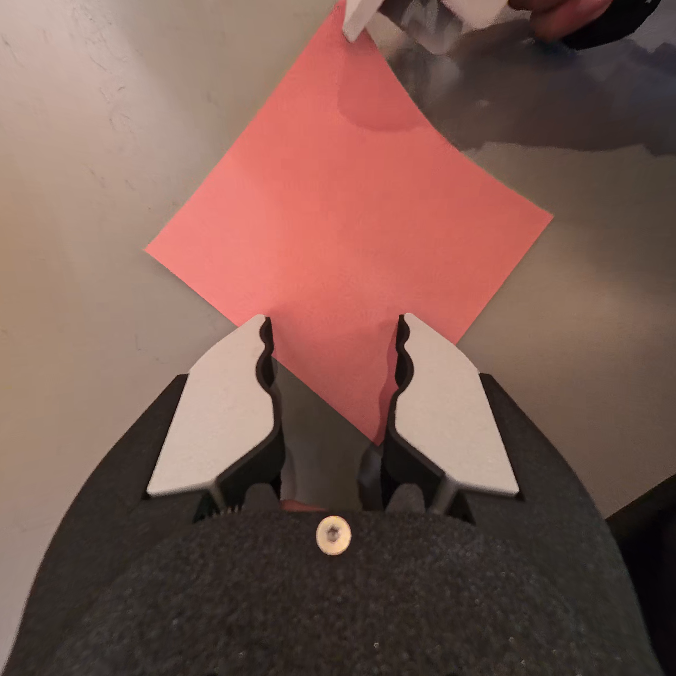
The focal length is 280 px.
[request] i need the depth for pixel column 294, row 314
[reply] 5.8 in
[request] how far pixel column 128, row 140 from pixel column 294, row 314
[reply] 5.6 in
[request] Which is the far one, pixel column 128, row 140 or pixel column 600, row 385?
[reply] Pixel column 128, row 140
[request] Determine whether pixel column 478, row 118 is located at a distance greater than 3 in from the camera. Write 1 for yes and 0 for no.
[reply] 1
